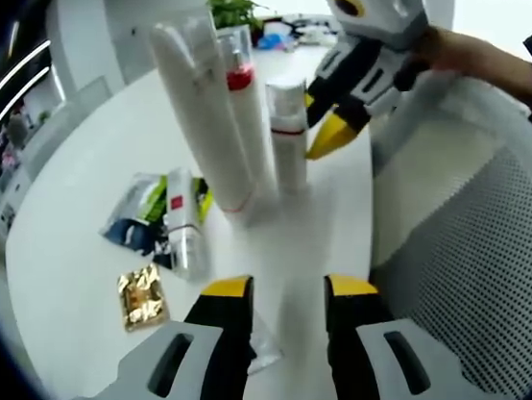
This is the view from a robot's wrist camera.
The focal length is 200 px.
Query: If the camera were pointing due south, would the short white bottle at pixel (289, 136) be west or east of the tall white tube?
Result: west
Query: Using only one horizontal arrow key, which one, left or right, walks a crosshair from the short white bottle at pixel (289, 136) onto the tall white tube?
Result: left
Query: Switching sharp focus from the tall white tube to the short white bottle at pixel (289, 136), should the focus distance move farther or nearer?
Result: farther
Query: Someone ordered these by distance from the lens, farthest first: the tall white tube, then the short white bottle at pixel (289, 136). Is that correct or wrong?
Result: wrong
